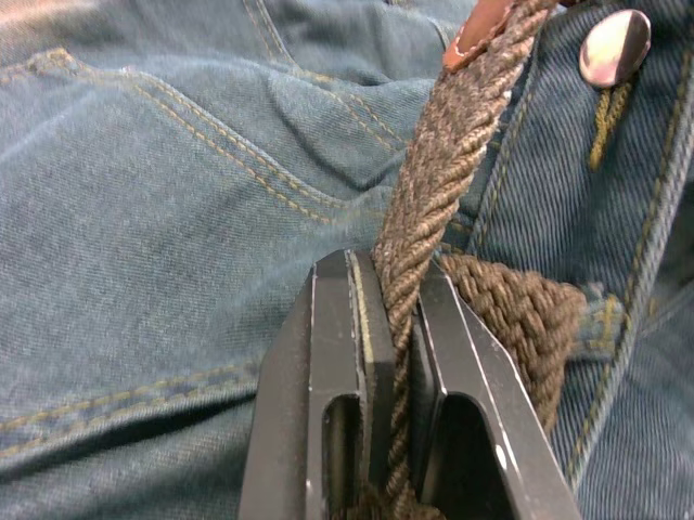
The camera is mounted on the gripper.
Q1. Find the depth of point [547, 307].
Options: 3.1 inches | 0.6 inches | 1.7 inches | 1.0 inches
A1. 3.1 inches

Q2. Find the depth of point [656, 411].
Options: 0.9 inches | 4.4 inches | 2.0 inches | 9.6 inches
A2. 4.4 inches

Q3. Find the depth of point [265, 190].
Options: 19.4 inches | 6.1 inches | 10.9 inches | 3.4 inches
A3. 6.1 inches

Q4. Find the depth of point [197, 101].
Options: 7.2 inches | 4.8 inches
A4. 7.2 inches

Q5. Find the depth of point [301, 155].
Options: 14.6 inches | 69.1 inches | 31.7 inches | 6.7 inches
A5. 6.7 inches

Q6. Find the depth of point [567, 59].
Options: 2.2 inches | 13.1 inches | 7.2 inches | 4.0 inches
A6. 4.0 inches

